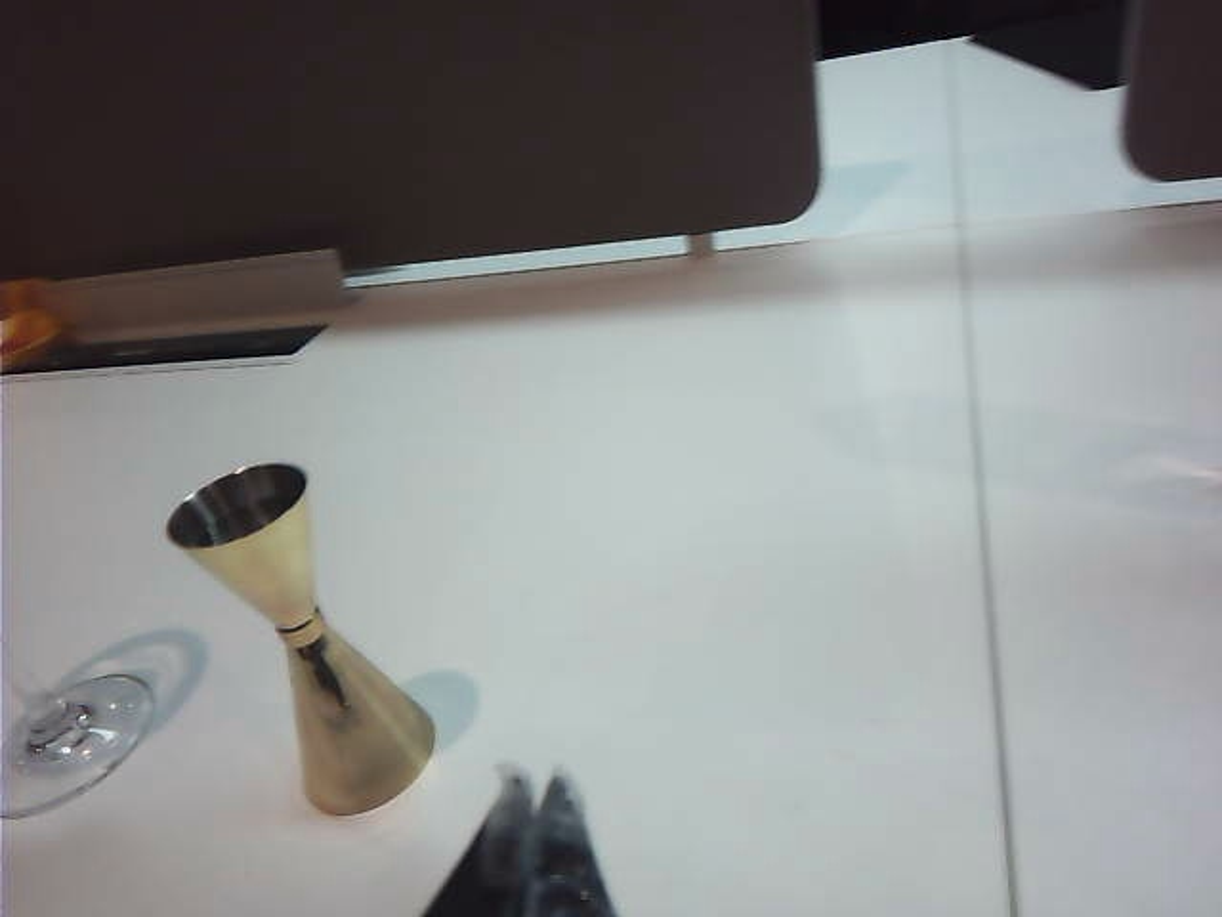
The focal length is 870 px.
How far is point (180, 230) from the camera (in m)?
0.81
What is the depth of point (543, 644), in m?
0.38
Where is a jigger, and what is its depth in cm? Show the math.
Pixel: (367, 726)
Opposite edges: (222, 478), (391, 797)
Span in pixels = √((391 - 222)² + (797 - 478)²) = 361 px
True span ≈ 13.2 cm
Distance = focal length · true span / span in pixels = 870 · 13.2 / 361 = 31.8 cm
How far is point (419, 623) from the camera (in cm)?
40.4
